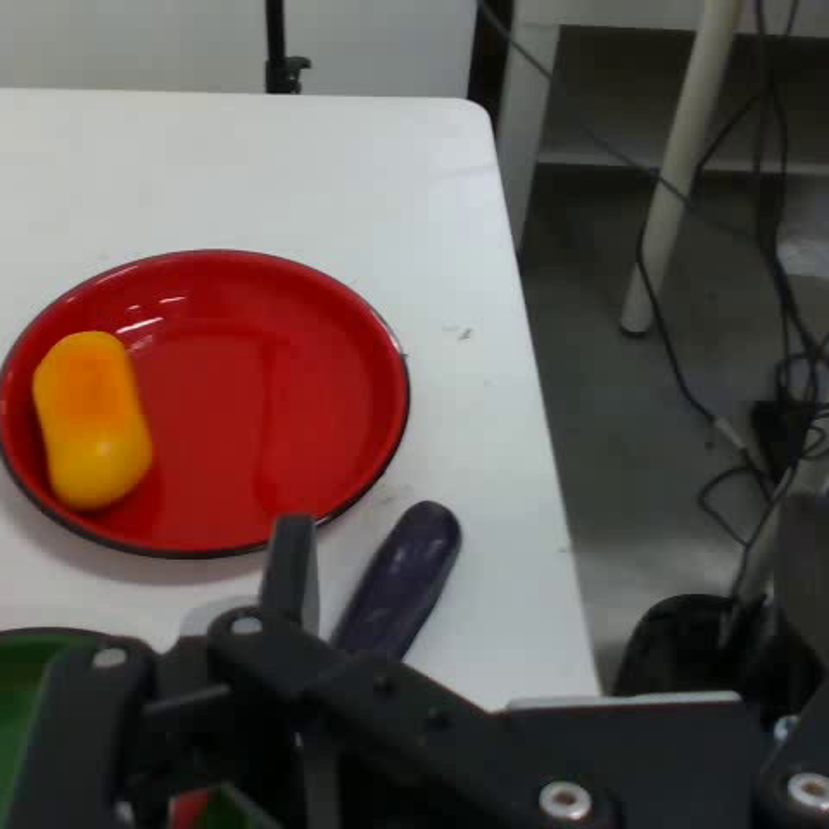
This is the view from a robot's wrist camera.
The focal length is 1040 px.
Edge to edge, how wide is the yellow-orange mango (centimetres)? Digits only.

5.6

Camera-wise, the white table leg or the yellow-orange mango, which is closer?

yellow-orange mango

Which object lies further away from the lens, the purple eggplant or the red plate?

red plate

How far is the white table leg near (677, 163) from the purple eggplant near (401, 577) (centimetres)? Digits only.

93.3

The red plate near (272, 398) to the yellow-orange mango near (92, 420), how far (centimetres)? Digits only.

11.7

